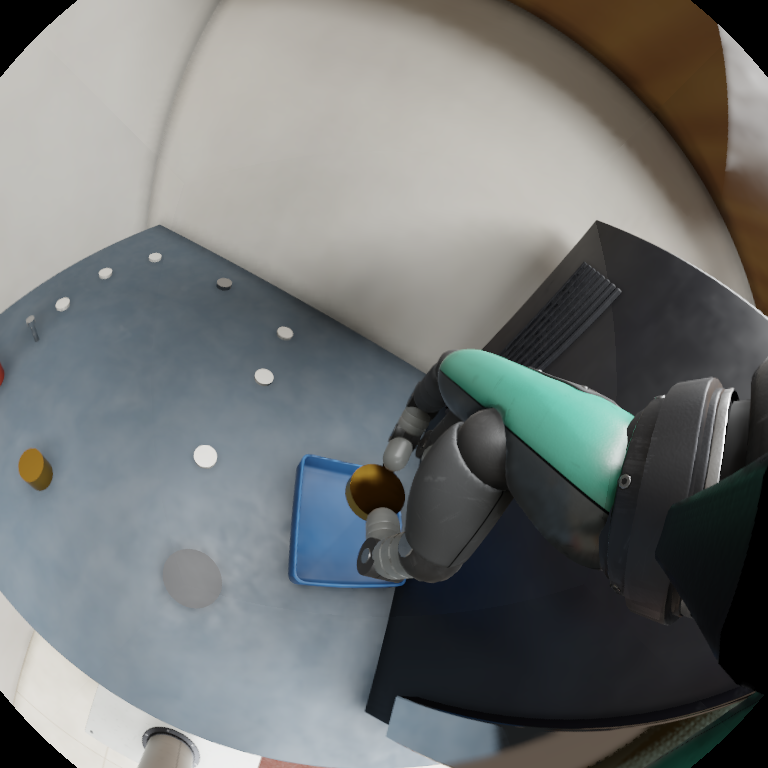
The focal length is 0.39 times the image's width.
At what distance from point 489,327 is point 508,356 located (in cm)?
17.0

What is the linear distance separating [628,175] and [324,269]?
0.54 m

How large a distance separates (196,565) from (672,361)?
15.64 inches

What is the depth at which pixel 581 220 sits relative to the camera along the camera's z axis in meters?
0.33

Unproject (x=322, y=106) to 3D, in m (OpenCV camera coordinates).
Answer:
(-0.093, -0.418, 0.300)

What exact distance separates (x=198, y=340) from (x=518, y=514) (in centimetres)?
42.9

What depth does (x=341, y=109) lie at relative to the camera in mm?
301

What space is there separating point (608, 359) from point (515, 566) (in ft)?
0.56

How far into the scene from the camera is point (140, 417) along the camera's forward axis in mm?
252

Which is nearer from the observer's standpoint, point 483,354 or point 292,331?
point 483,354

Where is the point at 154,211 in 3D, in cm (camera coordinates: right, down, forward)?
(-51.5, -38.7, 44.2)

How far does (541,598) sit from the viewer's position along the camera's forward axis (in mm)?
131

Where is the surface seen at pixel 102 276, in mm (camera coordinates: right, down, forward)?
(-464, -177, 307)

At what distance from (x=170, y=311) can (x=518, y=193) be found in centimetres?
54.3

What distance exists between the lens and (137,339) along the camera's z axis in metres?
0.30

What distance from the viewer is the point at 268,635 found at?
189 mm

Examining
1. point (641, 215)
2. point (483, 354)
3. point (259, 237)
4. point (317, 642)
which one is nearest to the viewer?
point (483, 354)

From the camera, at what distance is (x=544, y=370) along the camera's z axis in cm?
26.0

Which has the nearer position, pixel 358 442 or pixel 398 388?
pixel 358 442

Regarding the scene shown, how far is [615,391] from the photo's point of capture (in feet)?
0.54

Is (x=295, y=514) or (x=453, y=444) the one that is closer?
(x=453, y=444)

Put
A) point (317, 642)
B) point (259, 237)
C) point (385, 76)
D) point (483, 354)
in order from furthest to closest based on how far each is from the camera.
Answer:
point (259, 237), point (385, 76), point (317, 642), point (483, 354)

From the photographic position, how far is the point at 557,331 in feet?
0.85
